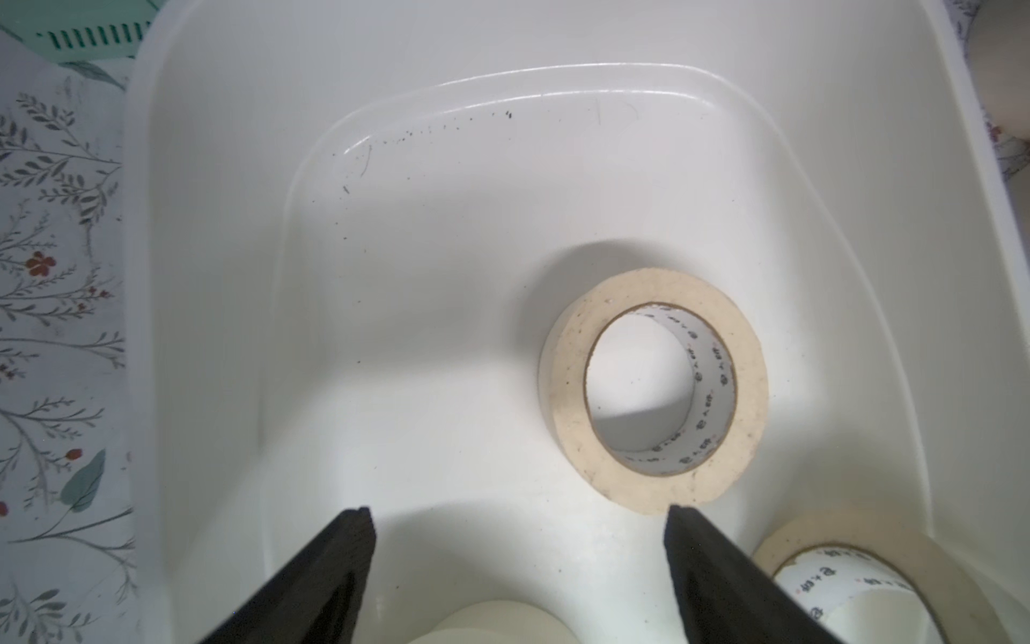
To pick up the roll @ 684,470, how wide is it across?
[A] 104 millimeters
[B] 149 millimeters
A
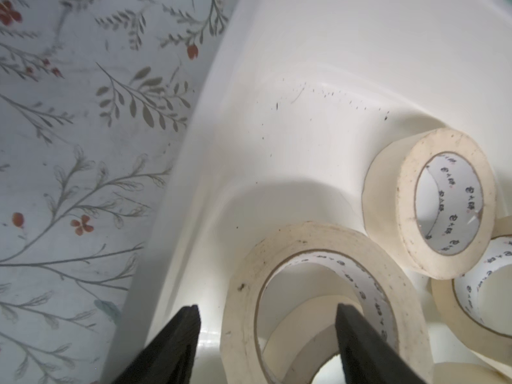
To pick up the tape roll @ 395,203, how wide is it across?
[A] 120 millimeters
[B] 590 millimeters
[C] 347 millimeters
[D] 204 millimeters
A
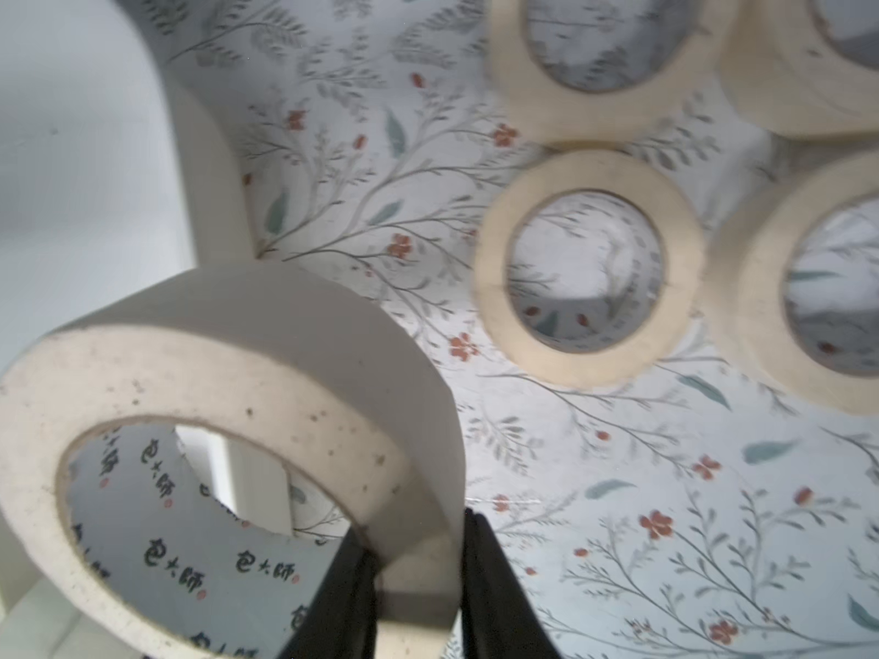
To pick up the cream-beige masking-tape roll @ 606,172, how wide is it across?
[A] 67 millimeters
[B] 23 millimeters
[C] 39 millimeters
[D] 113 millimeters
D
